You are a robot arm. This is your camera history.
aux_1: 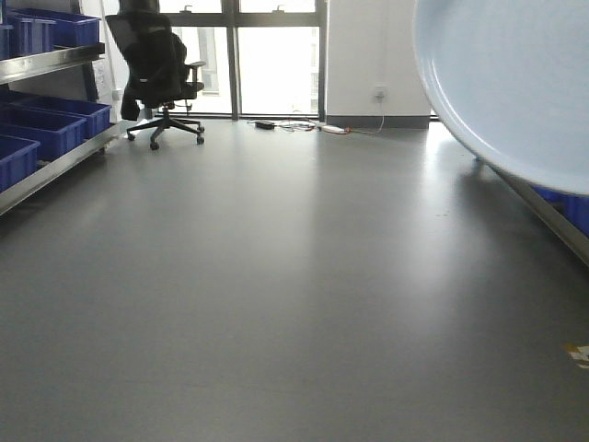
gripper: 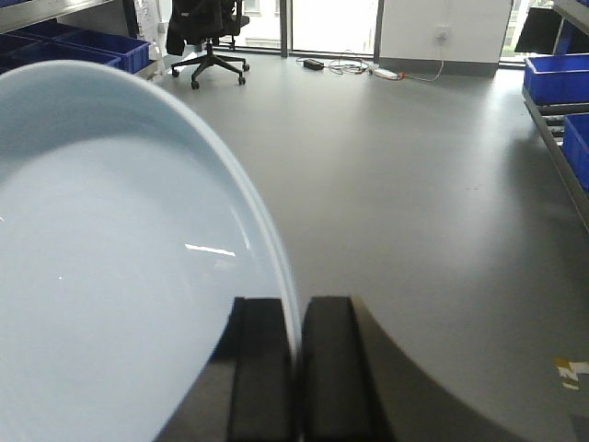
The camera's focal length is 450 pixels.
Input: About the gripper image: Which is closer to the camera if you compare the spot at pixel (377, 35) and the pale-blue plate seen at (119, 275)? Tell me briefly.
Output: I'd say the pale-blue plate seen at (119, 275).
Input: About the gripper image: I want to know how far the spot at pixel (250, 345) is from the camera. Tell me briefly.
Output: It's 0.09 metres away.
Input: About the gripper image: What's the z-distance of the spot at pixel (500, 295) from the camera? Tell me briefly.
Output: Around 1.56 metres.
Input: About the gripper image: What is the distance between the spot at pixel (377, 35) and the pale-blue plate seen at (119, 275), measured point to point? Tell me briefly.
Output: They're about 4.10 metres apart.
